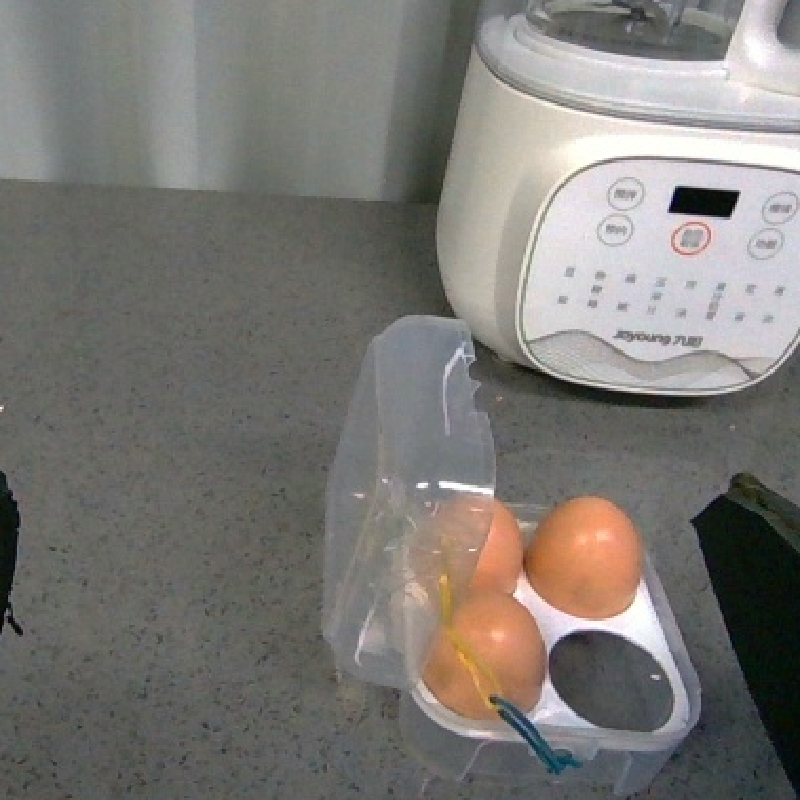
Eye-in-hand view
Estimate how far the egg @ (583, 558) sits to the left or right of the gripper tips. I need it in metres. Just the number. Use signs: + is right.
+0.104
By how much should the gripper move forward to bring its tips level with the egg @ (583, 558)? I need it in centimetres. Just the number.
15.2
